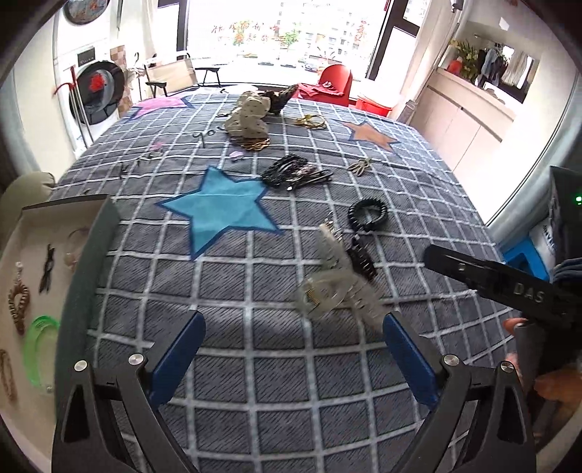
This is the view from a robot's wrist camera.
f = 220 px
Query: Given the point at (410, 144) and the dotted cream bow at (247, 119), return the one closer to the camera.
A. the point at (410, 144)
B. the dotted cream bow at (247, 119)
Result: B.
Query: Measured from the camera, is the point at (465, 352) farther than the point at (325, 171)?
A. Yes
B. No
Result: B.
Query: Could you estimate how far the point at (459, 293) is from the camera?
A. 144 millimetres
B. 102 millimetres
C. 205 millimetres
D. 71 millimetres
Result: C.
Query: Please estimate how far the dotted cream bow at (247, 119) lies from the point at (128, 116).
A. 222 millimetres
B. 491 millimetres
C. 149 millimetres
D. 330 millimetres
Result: D.
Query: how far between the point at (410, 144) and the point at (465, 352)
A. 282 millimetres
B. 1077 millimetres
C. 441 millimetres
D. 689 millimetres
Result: C.
